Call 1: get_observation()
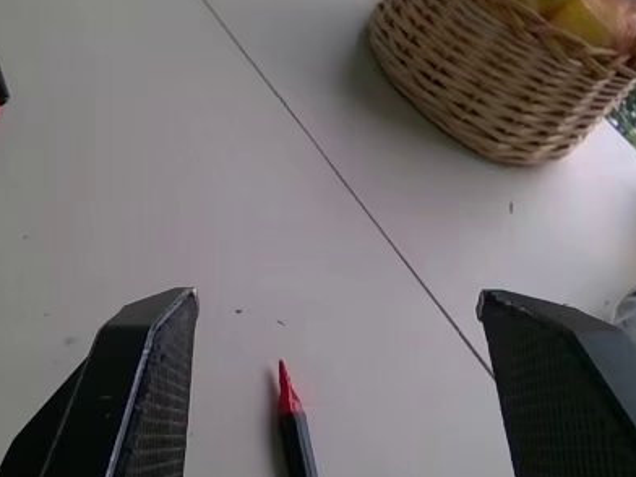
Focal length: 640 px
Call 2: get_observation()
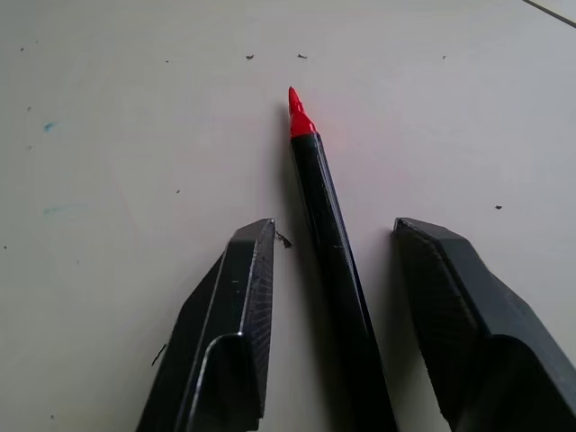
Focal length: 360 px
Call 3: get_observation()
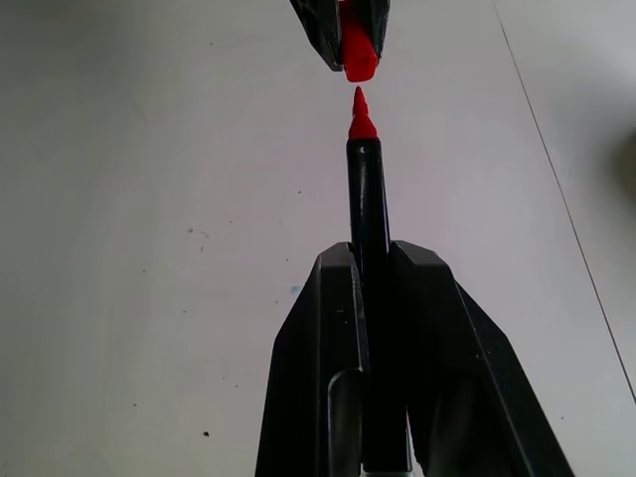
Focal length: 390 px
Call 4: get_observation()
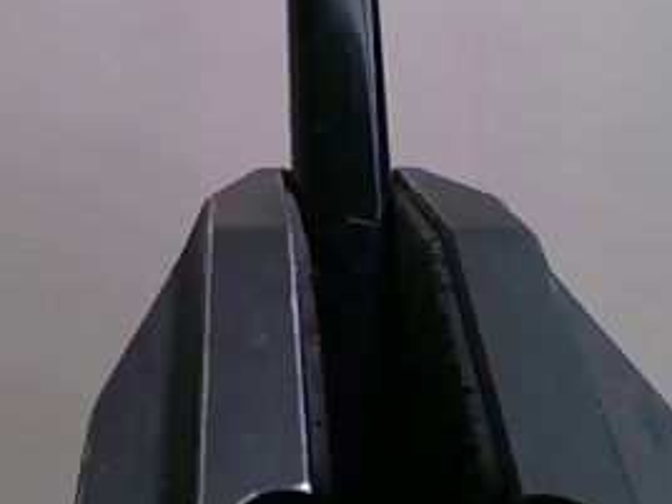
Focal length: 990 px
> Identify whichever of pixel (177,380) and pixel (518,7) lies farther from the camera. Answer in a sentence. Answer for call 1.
Looking at pixel (177,380) and pixel (518,7), the one further back is pixel (518,7).
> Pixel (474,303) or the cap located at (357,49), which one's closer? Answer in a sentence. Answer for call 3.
For the cap located at (357,49) versus pixel (474,303), closer to the camera is pixel (474,303).
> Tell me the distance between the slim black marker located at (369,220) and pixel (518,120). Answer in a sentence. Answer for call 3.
A straight line from the slim black marker located at (369,220) to pixel (518,120) would be 0.297 metres long.
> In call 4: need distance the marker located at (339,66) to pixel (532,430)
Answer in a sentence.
The distance separating the marker located at (339,66) and pixel (532,430) is roughly 0.042 metres.
